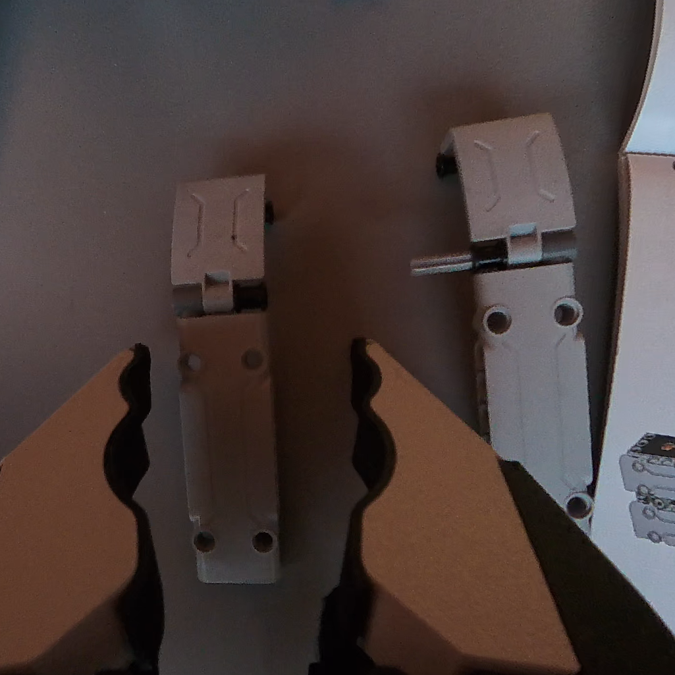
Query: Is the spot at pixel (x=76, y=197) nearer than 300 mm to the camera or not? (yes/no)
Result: yes
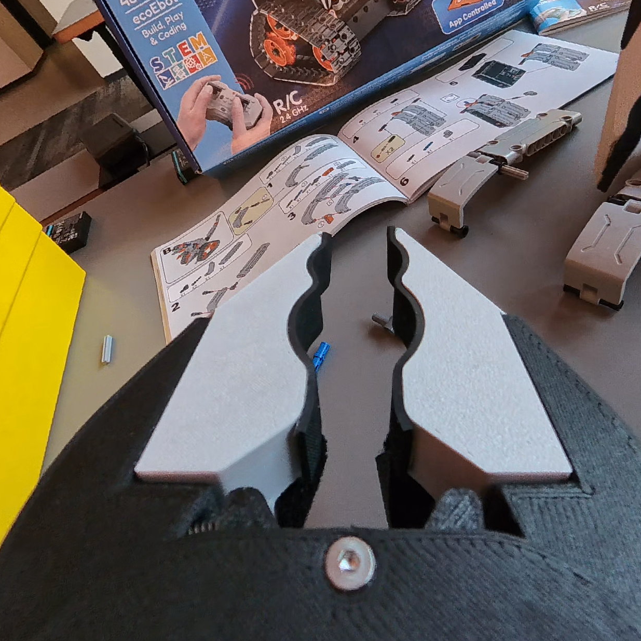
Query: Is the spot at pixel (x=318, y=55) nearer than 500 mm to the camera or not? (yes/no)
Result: yes
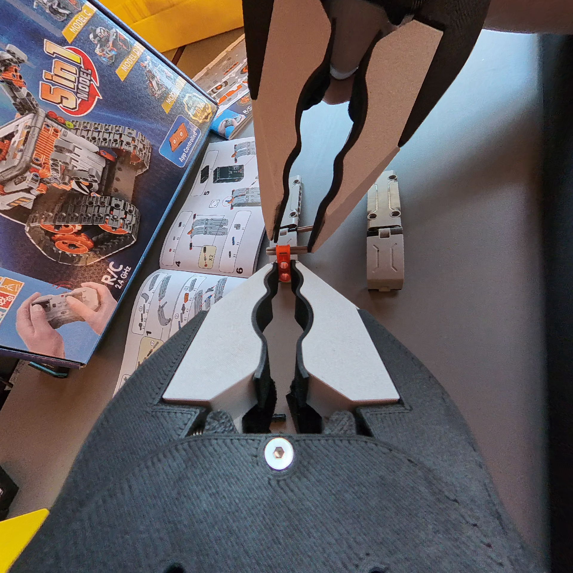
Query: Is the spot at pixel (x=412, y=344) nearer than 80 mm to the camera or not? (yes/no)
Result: no
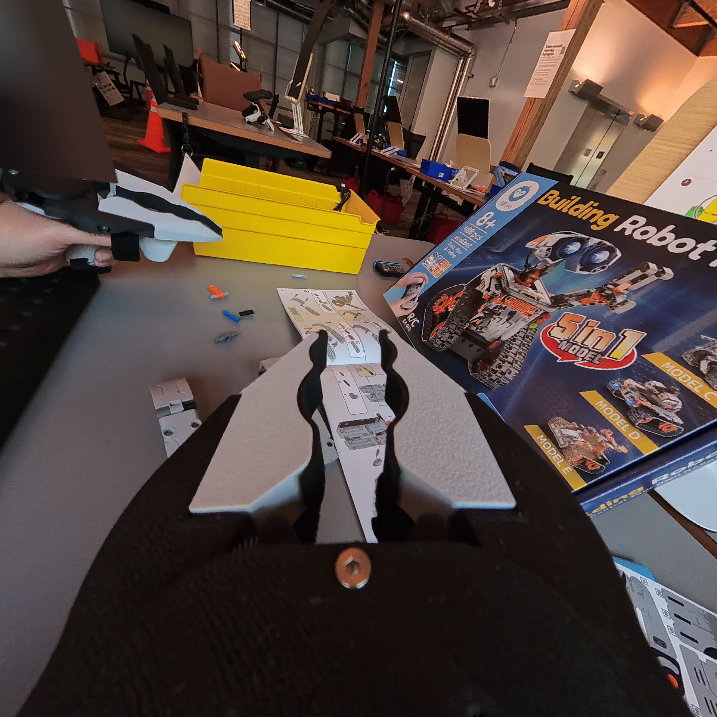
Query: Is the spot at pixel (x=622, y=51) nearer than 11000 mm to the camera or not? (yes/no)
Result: yes
